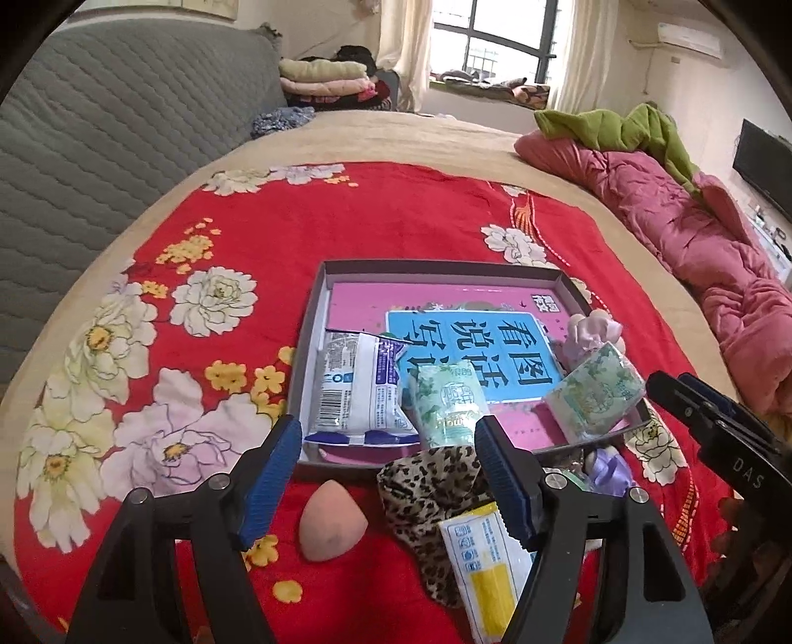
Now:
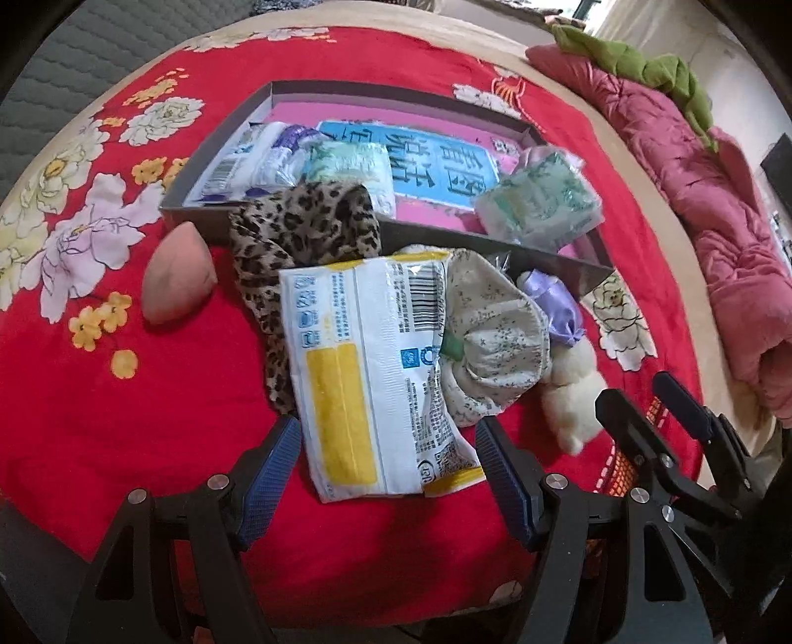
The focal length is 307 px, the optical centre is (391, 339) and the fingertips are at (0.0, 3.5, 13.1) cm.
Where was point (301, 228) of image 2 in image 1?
[444, 484]
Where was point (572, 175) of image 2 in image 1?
[622, 365]
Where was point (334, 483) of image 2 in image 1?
[489, 636]
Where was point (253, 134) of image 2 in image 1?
[343, 354]
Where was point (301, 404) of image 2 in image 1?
[467, 601]
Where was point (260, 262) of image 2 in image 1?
[418, 516]
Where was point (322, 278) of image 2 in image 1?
[475, 525]
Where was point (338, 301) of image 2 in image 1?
[490, 540]
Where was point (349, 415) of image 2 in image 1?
[502, 601]
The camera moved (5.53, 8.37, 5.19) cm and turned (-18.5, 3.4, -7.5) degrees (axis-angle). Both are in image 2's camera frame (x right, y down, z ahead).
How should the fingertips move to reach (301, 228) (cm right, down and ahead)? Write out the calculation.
In image 1: (444, 484)
Lens distortion: too large to triangulate
Depth ≈ 13.1 cm
Right of the camera ≈ -4.2 cm
Down from the camera ≈ -5.1 cm
Offset = (right, down, depth) - fingertips = (-4.2, -5.1, 13.1) - (0.0, 3.5, 13.1) = (-4.2, -8.6, 0.0) cm
Between the fingers? no
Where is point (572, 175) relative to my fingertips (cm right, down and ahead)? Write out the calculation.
In image 1: (622, 365)
Lens distortion: too large to triangulate
Depth ≈ 14.8 cm
Right of the camera ≈ 11.5 cm
Down from the camera ≈ -10.4 cm
Offset = (right, down, depth) - fingertips = (11.5, -10.4, 14.8) - (0.0, 3.5, 13.1) = (11.5, -13.9, 1.7) cm
Between the fingers? no
